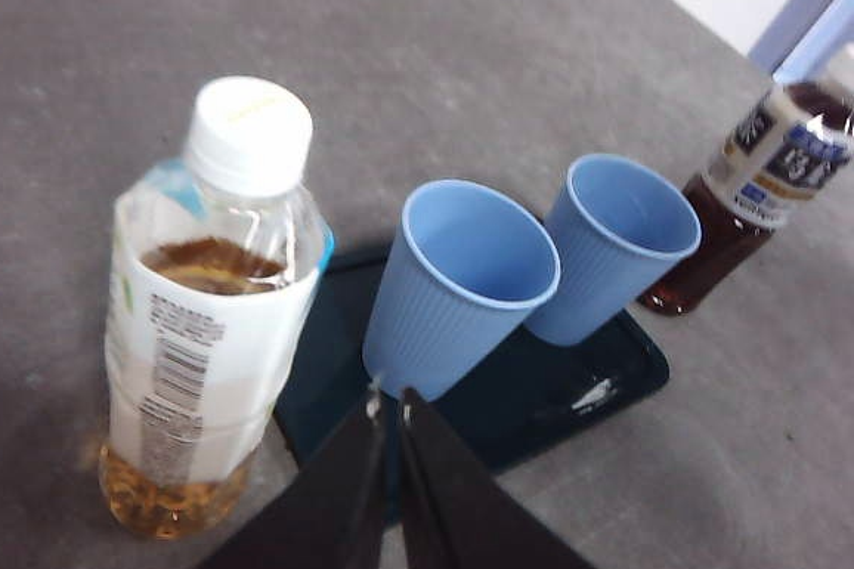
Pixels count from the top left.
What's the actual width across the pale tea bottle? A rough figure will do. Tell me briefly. Around 0.06 meters, I'd say.
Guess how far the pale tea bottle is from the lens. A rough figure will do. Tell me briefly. Approximately 0.18 meters.
